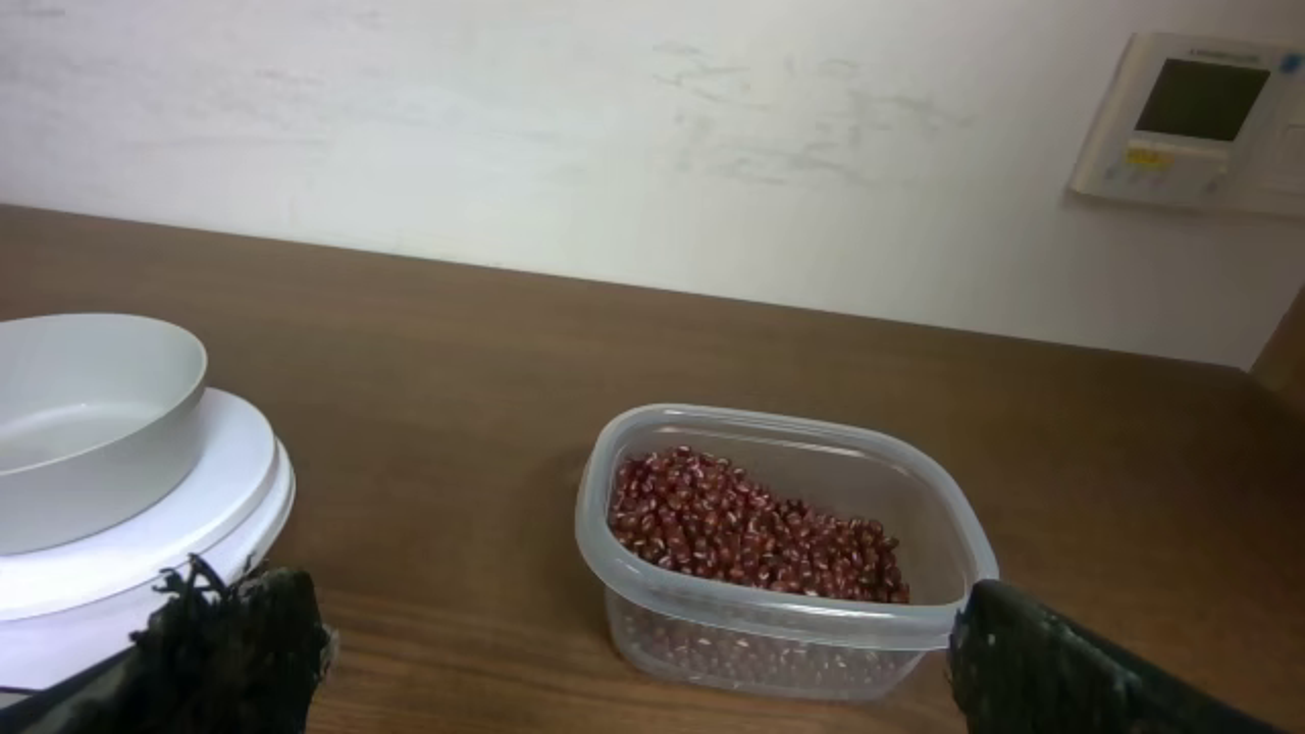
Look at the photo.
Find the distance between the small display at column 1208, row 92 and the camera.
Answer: 514 millimetres
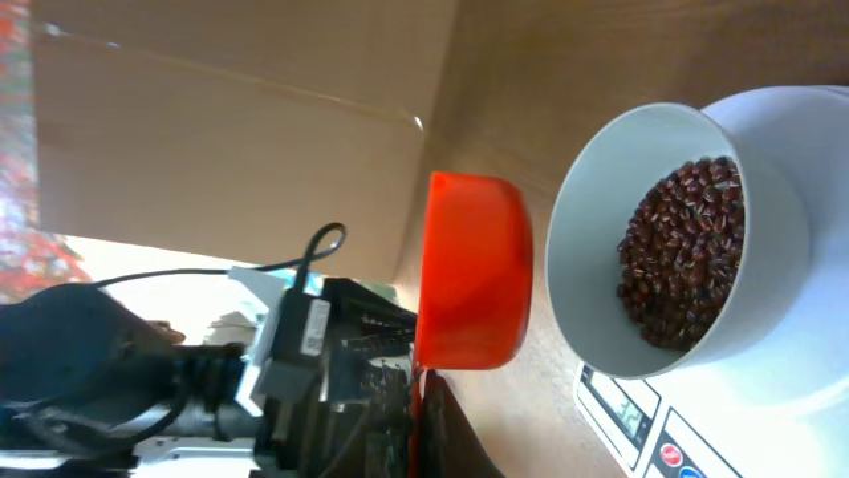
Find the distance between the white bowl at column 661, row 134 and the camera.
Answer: 201 millimetres
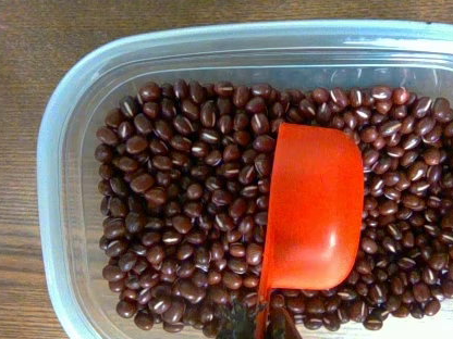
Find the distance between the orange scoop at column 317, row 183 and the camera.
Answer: 106 millimetres
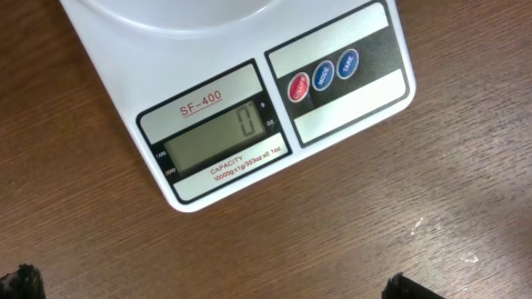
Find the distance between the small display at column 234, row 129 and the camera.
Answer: 191 millimetres
